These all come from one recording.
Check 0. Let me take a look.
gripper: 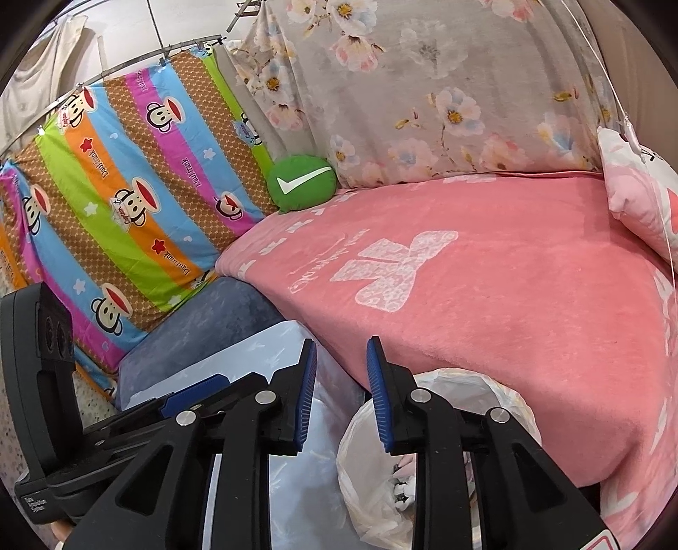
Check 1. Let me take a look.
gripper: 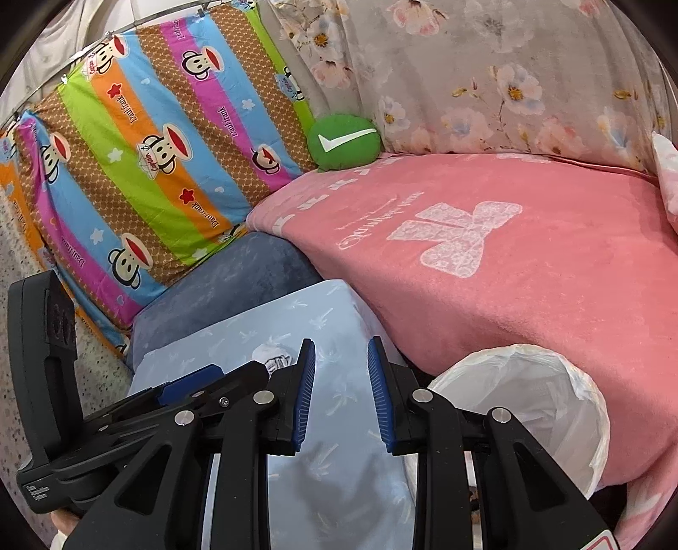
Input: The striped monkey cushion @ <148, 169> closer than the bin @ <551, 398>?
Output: Nope
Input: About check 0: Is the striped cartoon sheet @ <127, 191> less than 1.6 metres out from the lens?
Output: Yep
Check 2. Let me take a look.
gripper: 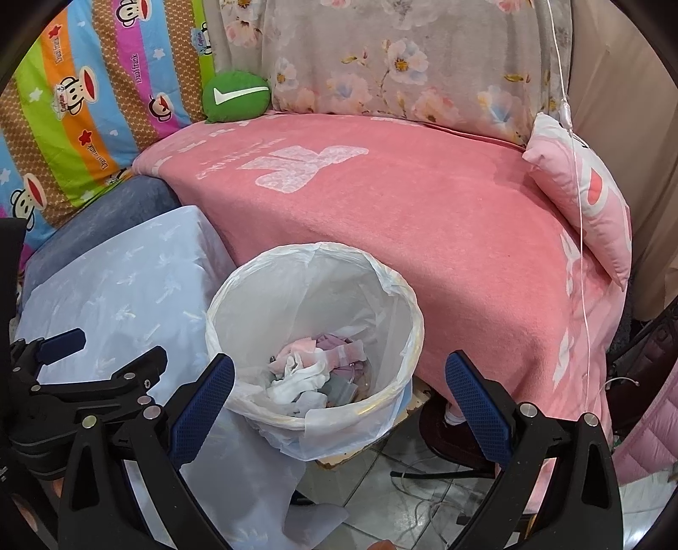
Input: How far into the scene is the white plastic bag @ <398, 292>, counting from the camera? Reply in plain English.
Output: Roughly 0.311 metres.
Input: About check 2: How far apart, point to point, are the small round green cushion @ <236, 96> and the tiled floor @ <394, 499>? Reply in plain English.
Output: Straight line: 1.790 metres.
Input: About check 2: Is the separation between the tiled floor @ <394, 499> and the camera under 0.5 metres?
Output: Nope
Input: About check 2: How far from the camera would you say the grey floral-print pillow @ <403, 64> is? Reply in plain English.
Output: About 0.621 metres from the camera.
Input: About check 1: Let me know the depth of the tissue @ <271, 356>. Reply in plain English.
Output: Roughly 0.393 metres.
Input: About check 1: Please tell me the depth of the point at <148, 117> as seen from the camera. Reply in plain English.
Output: Looks like 0.636 metres.
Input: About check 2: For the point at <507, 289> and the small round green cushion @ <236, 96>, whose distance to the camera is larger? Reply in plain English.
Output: I think the small round green cushion @ <236, 96>.
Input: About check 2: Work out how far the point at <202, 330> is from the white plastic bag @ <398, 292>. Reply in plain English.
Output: Close to 0.245 metres.
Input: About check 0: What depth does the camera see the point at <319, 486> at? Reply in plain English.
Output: 0.265 metres.
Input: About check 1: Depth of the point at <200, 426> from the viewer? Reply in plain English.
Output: Close to 0.065 metres.
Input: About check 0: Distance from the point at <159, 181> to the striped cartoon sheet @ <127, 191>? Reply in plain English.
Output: Just about 0.151 metres.
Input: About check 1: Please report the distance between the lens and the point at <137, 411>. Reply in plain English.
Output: Close to 0.119 metres.
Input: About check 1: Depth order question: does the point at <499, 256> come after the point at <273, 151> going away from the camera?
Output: Nope
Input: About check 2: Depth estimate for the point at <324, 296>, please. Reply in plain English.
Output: I'd say 0.416 metres.
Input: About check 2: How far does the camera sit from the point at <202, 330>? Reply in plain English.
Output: 0.287 metres or so.
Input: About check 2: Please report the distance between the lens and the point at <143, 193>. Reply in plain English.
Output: I'd estimate 0.667 metres.
